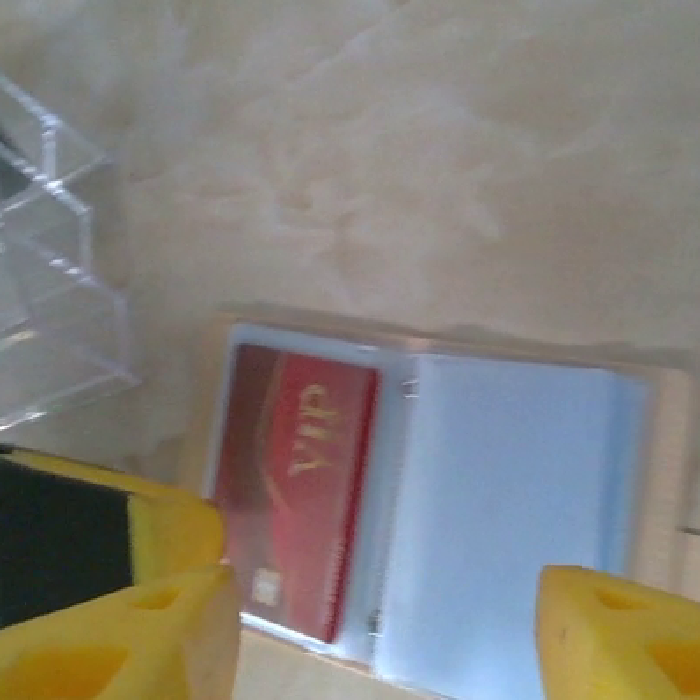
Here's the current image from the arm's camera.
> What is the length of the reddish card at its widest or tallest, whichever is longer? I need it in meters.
0.083 metres
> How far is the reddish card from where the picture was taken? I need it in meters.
0.221 metres
